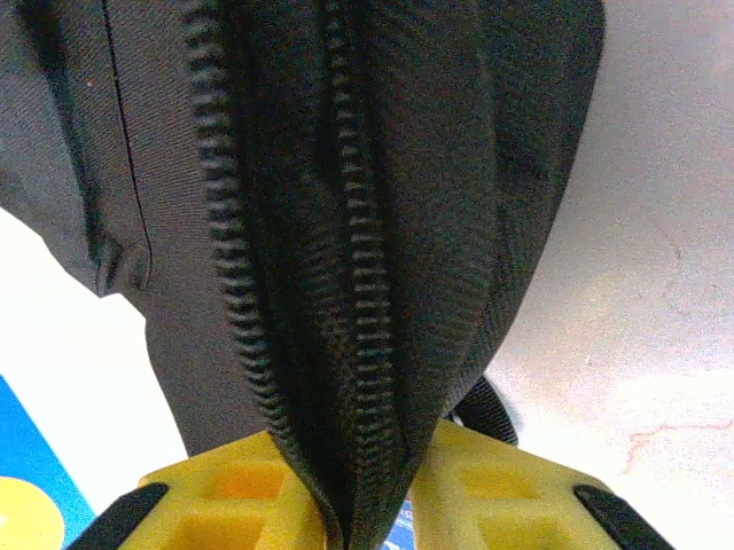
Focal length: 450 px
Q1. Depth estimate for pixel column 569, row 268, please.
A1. 109 millimetres

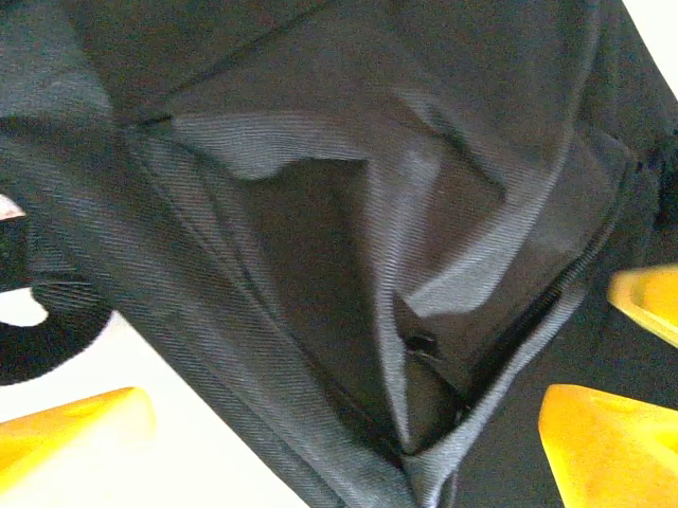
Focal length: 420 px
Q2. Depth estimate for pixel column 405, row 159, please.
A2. 126 millimetres

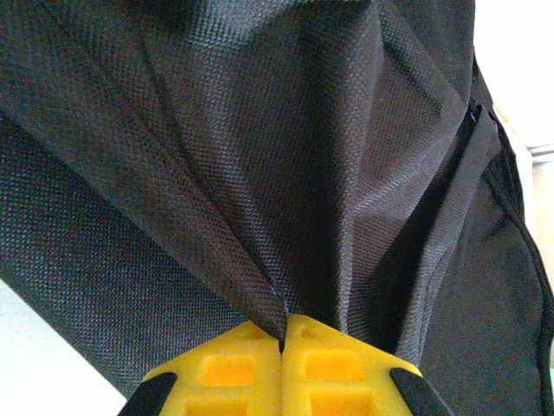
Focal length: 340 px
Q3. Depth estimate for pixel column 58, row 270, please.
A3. 88 millimetres

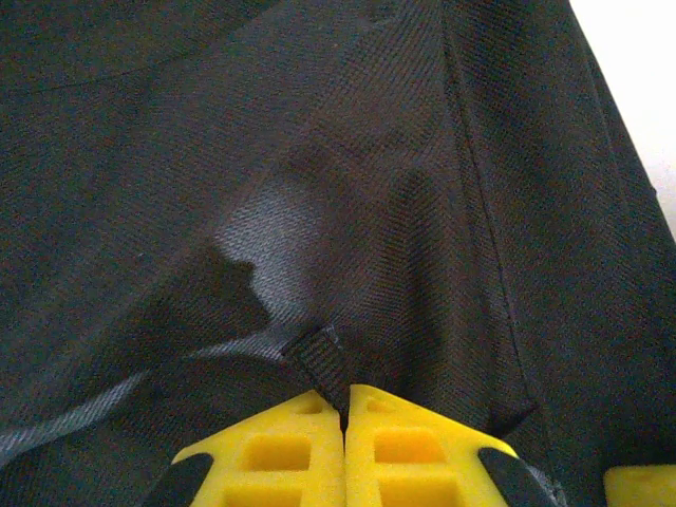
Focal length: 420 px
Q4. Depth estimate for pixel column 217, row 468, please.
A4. 60 millimetres

